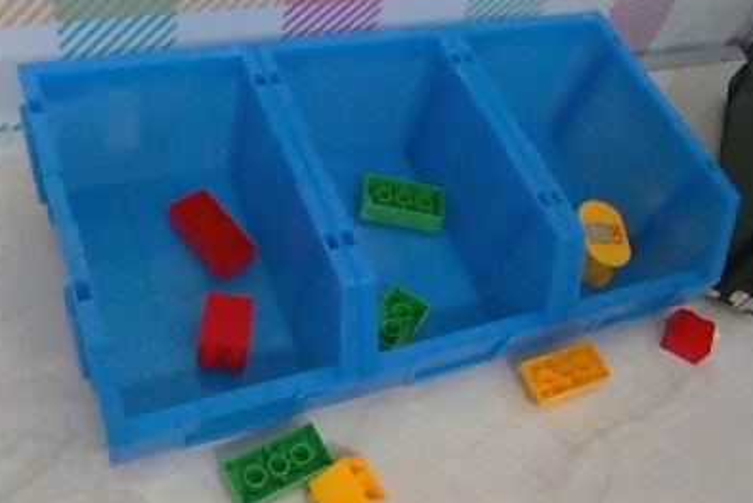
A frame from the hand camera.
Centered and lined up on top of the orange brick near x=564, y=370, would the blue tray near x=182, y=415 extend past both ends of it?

yes

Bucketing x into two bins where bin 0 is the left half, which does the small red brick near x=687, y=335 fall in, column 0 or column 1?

column 1

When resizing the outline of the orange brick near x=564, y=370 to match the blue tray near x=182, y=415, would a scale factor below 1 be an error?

yes

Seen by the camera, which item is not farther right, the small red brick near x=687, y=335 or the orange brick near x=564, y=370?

the orange brick

